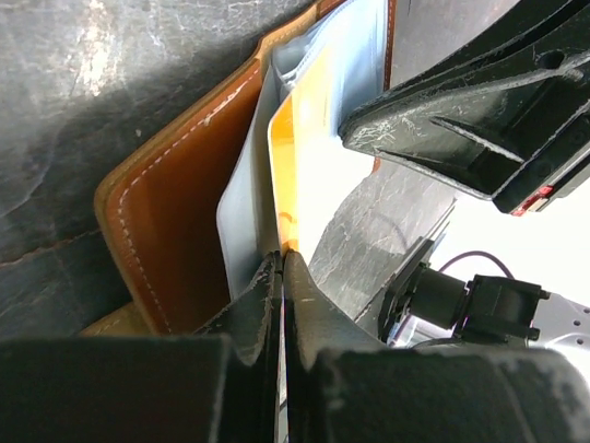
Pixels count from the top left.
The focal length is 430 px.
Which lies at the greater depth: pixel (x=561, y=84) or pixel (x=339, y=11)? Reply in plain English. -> Farther: pixel (x=561, y=84)
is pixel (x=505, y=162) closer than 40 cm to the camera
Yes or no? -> Yes
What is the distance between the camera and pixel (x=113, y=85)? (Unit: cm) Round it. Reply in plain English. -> 9 cm, roughly.
